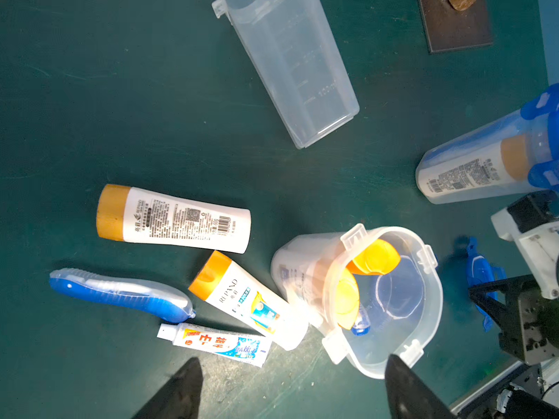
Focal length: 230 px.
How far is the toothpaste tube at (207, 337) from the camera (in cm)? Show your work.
True size ≈ 10.5 cm
Endpoints: (160, 326), (267, 353)
Size in pixels = √((267 - 160)² + (353 - 326)²) = 110 px
Depth = focal length · true size / size in pixels = 230 · 10.5 / 110 = 22.0 cm
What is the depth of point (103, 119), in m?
0.198
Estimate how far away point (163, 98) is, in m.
0.213
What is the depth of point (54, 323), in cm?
18.8
